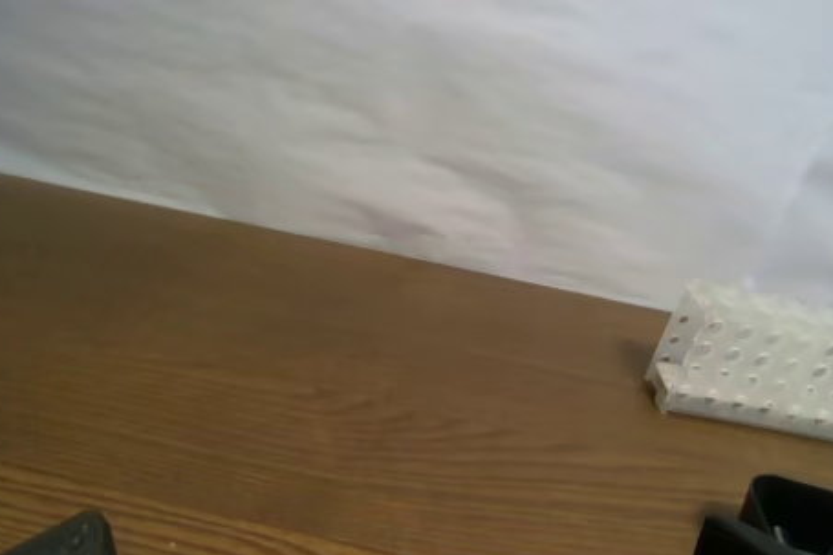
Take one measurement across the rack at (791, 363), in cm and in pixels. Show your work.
Actual size ≈ 10.1 cm
Opposite edges: (781, 430), (805, 302)
Size in pixels = √((805 − 781)² + (430 − 302)²) = 130 px
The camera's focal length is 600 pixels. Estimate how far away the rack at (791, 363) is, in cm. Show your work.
Depth = focal length × actual size / size in pixels = 600 × 10.1 / 130 = 46.6 cm
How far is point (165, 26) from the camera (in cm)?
56.3
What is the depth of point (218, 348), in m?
0.438
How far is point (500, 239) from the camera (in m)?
0.620
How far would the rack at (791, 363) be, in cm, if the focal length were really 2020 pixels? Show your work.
Depth = focal length × actual size / size in pixels = 2020 × 10.1 / 130 = 156.9 cm
